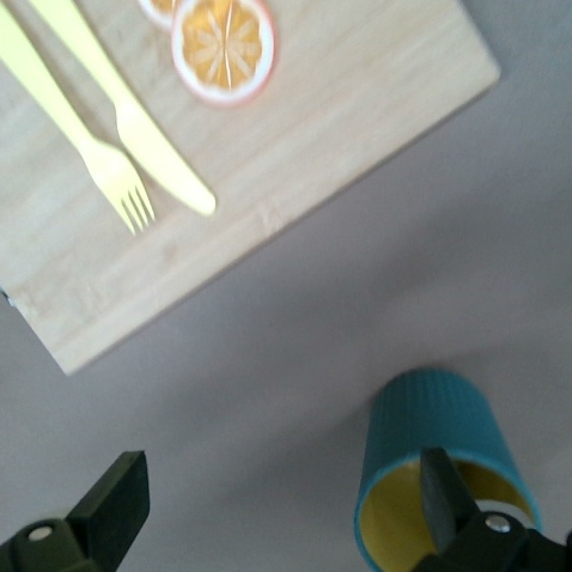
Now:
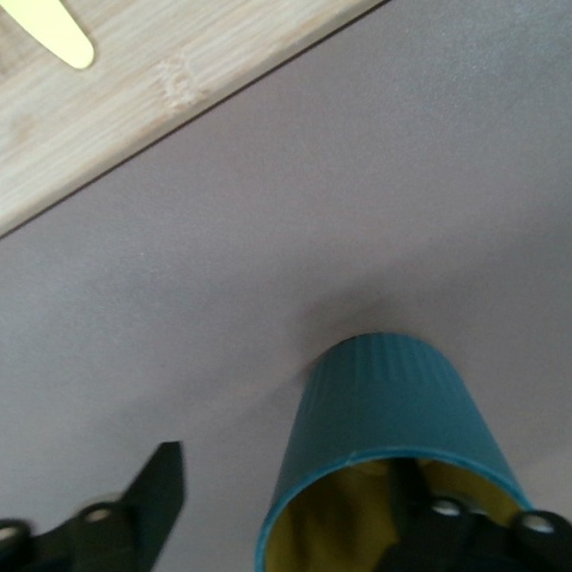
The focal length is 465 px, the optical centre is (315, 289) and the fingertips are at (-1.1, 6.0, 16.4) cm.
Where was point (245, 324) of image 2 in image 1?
[325, 370]
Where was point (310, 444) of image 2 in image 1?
[383, 450]
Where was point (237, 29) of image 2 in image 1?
[308, 177]
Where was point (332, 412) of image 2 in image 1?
[395, 429]
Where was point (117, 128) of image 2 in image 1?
[231, 246]
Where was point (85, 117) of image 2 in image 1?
[210, 242]
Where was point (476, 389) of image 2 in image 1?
[499, 405]
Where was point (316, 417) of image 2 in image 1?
[384, 432]
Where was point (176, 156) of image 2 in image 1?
[270, 258]
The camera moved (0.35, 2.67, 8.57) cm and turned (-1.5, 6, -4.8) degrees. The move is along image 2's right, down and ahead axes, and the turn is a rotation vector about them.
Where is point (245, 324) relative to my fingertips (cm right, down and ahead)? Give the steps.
Match in image 1: (325, 370)
Lens distortion: small
With the camera's turn undone = (325, 370) rotated by (1.5, -6, 4.8) degrees = (270, 356)
Disparity in y = 356 − 324 = 32 px
Pixels from centre = 356 − 289 = 67 px
Depth = (focal length × move down − pixels from centre × move ahead) ÷ disparity = (465 × 2.67 − 67 × 8.57) ÷ 32 = (1241.55 − 574.19) ÷ 32 = 667.36 ÷ 32 = 20.9 cm
Right of the camera = (x − centre x) × depth ÷ focal length = (245 − 315) × 20.9 ÷ 465 = -3.1 cm
Down from the camera = (y − centre y) × depth ÷ focal length = (324 − 289) × 20.9 ÷ 465 = 1.6 cm
Offset = (right, down, depth) − fingertips = (-3.1, 1.6, 20.9) − (-1.1, 6.0, 16.4) = (-2.0, -4.4, 4.5) cm
Would the fingertips close on that exact spot? no
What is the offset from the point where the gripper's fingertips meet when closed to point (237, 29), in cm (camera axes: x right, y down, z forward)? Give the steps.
Match in image 1: (308, 177)
Lens distortion: small
With the camera's turn undone = (308, 177) rotated by (1.5, -6, 4.8) degrees = (269, 161)
Disparity in y = 161 − 29 = 132 px
Pixels from centre = 161 − 289 = -128 px
Depth = (focal length × move down − pixels from centre × move ahead) ÷ disparity = (465 × 2.67 − (-128) × 8.57) ÷ 132 = (1241.55 − (-1096.96)) ÷ 132 = 2338.51 ÷ 132 = 17.7 cm
Right of the camera = (x − centre x) × depth ÷ focal length = (237 − 315) × 17.7 ÷ 465 = -3.0 cm
Down from the camera = (y − centre y) × depth ÷ focal length = (29 − 289) × 17.7 ÷ 465 = -9.9 cm
Offset = (right, down, depth) − fingertips = (-3.0, -9.9, 17.7) − (-1.1, 6.0, 16.4) = (-1.9, -15.9, 1.3) cm
Would the fingertips close on that exact spot? no
